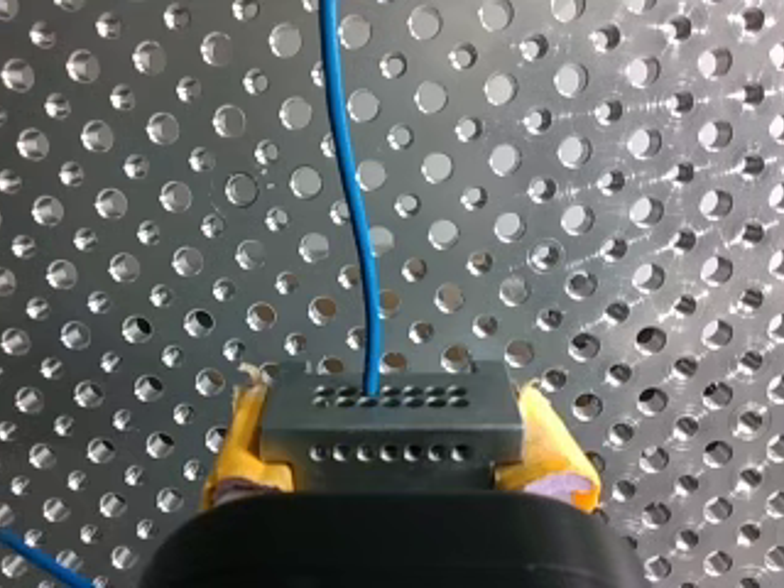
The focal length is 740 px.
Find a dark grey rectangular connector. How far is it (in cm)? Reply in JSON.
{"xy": [415, 439], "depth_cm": 11.1}
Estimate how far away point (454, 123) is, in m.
0.216
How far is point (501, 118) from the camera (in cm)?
21.5
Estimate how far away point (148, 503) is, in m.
0.251
